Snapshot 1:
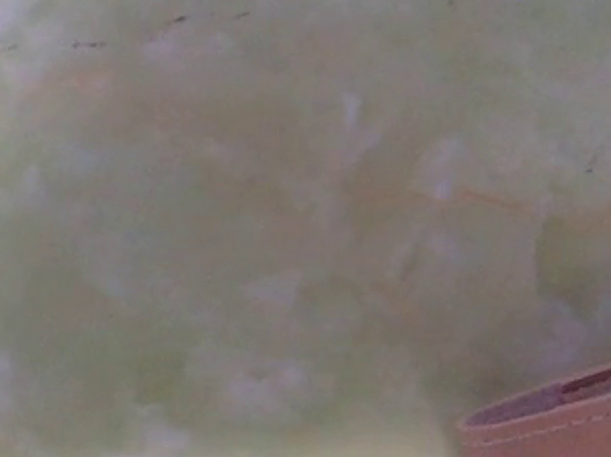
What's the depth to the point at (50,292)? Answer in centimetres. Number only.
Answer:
14.3
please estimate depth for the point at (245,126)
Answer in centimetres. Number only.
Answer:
15.0
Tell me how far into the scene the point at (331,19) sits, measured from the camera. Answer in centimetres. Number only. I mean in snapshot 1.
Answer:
15.3
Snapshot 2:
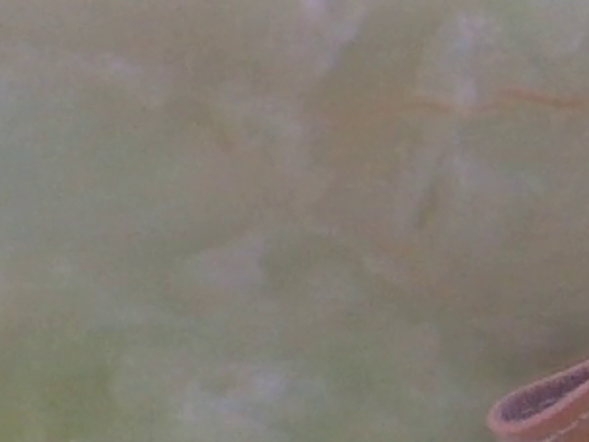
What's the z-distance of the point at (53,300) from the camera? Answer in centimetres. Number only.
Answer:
9.8
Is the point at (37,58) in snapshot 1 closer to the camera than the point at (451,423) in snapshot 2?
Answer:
No.
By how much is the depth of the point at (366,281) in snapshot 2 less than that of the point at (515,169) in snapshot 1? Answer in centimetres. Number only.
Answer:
6.0
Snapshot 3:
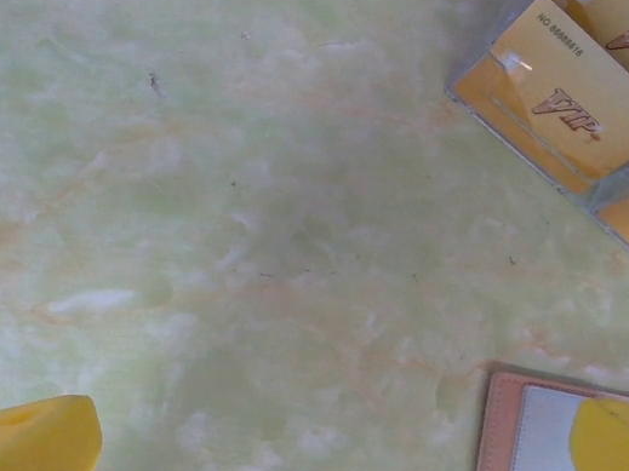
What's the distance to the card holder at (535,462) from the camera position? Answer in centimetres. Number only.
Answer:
21.8
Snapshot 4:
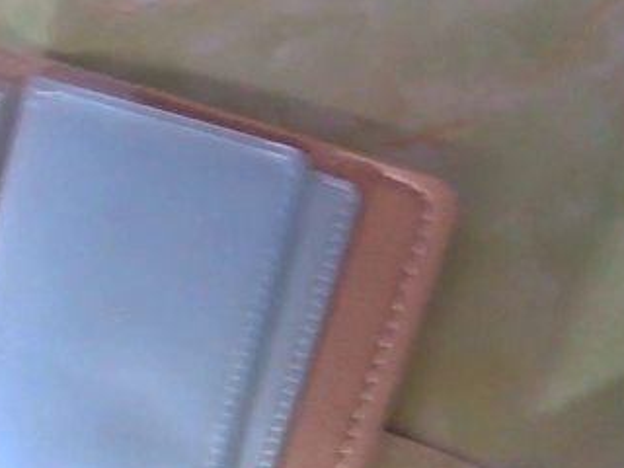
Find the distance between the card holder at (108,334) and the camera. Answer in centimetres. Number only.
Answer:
12.8
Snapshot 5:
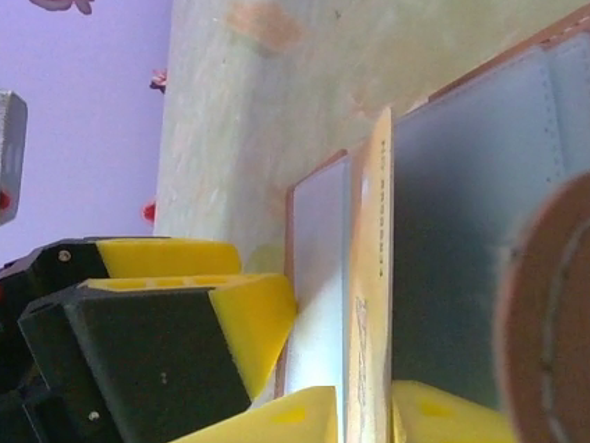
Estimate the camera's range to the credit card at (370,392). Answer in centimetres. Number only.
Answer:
9.8
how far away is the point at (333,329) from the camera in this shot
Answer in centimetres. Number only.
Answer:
15.5
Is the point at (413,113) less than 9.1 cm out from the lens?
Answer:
No.
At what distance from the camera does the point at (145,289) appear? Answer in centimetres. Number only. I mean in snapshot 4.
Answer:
12.8
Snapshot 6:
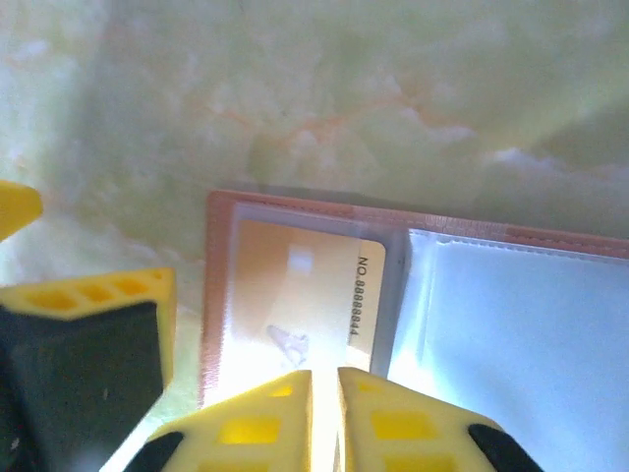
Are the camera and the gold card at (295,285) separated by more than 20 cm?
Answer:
No.
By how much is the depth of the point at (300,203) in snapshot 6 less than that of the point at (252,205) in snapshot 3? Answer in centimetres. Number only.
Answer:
6.8
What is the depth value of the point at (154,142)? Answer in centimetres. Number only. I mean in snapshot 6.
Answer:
16.1
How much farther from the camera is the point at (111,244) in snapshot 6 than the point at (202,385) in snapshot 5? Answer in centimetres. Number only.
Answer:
2.5
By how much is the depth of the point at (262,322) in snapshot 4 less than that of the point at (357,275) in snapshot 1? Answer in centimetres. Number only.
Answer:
2.7
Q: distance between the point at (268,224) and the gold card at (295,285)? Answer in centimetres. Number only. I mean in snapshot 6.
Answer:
2.4
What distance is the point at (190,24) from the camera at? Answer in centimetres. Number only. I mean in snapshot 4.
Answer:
13.8
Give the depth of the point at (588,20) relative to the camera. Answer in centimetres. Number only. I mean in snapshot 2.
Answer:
9.2
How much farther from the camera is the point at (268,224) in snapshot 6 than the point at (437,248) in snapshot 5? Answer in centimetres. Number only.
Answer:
2.4
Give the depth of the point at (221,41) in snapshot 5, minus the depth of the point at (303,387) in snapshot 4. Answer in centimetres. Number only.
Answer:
24.3
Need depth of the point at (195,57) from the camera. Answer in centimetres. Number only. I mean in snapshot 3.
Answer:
20.3
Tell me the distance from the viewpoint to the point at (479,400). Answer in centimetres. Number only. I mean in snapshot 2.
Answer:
10.2
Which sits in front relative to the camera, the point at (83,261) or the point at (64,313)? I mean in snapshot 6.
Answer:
point at (64,313)
